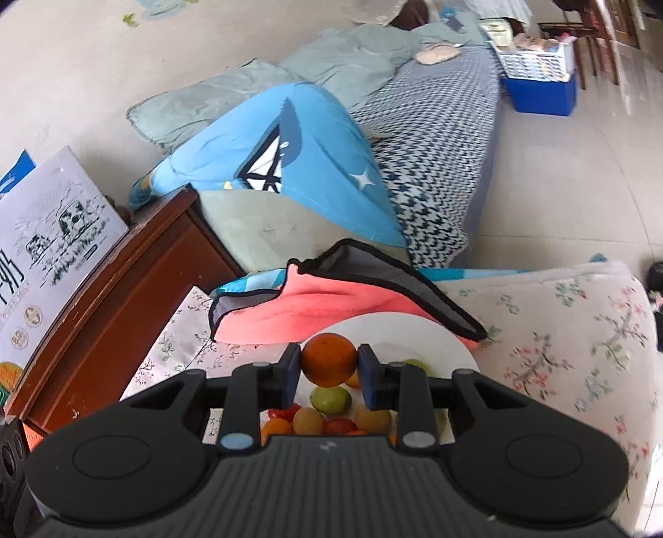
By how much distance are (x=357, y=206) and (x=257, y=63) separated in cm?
92.1

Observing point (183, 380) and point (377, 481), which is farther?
point (183, 380)

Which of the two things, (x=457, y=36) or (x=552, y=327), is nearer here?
(x=552, y=327)

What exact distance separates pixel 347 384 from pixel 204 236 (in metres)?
0.38

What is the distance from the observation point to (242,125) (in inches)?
12.21

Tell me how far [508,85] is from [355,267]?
150.1 centimetres

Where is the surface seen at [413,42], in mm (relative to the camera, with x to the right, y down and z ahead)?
(457, -1242, 1229)

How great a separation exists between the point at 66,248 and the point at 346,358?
1.532 feet

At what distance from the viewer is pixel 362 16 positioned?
127.9 cm

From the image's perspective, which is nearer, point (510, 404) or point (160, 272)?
point (510, 404)

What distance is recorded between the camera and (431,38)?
1191mm

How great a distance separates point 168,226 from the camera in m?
0.44

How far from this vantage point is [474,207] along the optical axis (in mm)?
650

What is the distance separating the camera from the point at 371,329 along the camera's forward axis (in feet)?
0.93

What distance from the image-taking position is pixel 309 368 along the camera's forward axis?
0.13 metres

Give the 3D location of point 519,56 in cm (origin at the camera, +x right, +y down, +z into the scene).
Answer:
(89.3, -103.2, 93.6)

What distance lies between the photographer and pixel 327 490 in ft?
0.14

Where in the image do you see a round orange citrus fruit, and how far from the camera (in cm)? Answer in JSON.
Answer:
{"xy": [330, 359], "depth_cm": 12.9}
